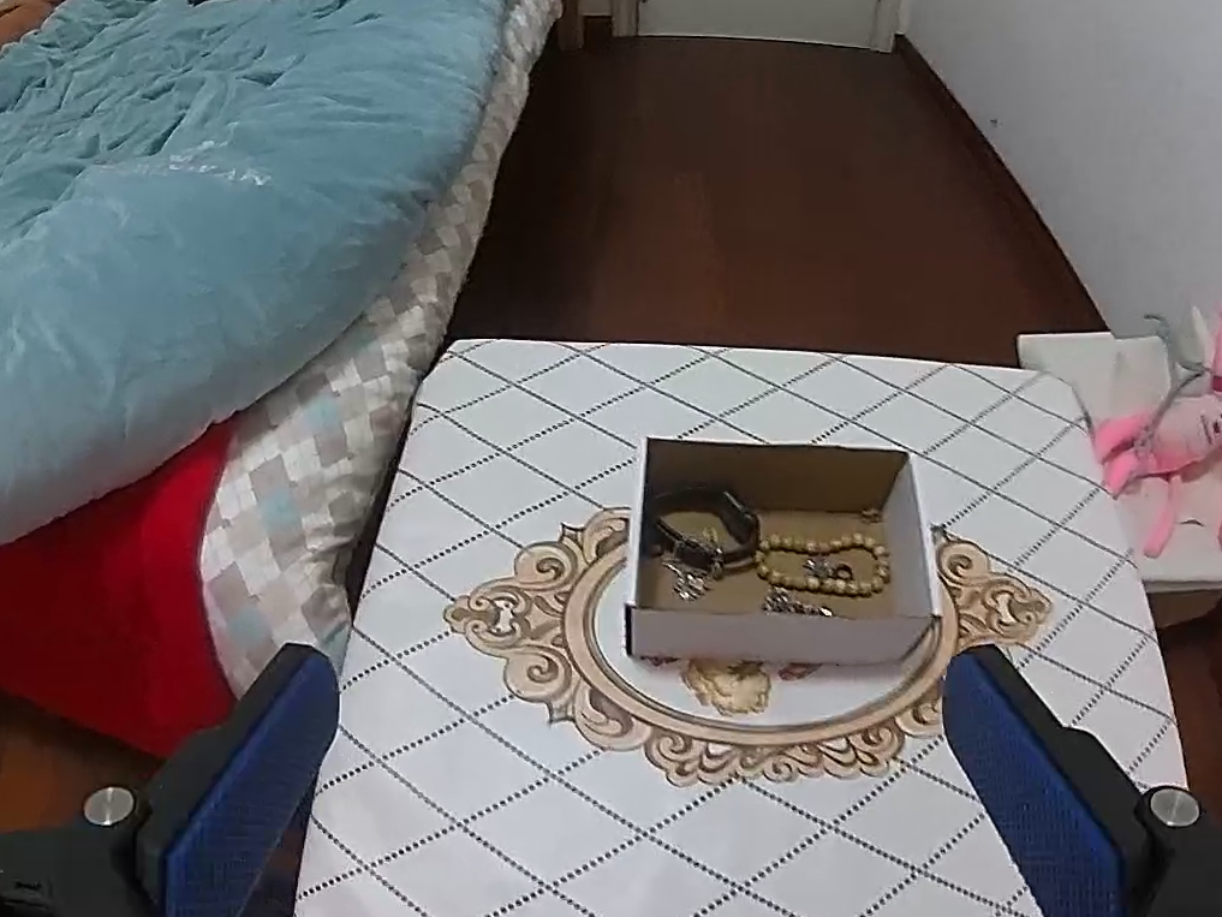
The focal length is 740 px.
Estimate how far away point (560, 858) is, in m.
0.363
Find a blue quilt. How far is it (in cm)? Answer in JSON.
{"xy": [165, 201], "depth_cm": 46.8}
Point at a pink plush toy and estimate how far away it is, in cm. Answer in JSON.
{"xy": [1180, 434], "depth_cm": 79.7}
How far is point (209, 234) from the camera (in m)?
0.468
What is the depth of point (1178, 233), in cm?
92.3
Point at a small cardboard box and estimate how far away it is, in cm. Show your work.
Position in the image: (806, 488)
Endpoints: (781, 663), (787, 445)
Apparent size = √((787 − 781)² + (663 − 445)²) = 218 px
Actual size ≈ 13.7 cm
Depth = focal length × actual size ÷ apparent size = 740 × 13.7 ÷ 218 = 46.5 cm
